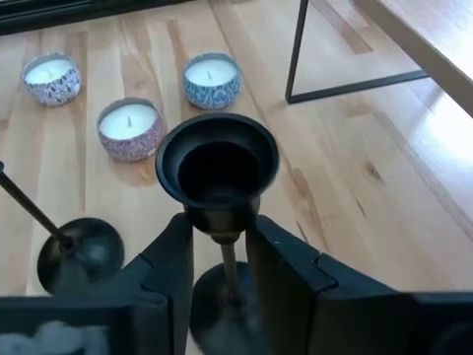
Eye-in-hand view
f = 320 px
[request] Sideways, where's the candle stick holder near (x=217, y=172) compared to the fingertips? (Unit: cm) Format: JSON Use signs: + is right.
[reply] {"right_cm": -0.4}
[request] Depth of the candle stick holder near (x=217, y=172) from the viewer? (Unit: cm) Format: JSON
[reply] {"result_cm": 10.1}
